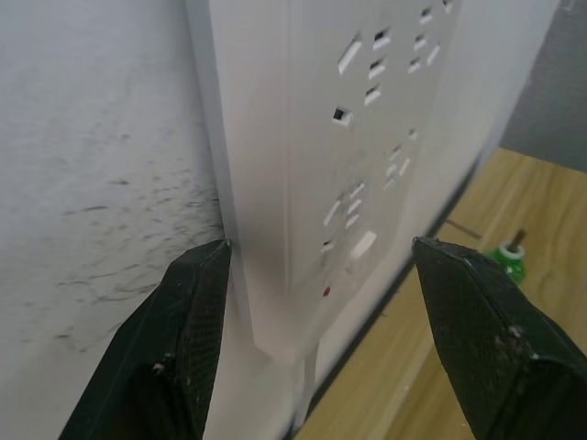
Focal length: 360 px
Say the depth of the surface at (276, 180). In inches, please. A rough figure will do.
3
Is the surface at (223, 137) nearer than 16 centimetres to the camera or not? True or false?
true
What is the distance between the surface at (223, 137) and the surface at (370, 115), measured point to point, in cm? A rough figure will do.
4
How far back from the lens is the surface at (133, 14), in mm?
67
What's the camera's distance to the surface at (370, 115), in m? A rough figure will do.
0.10
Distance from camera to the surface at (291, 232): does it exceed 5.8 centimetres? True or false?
true
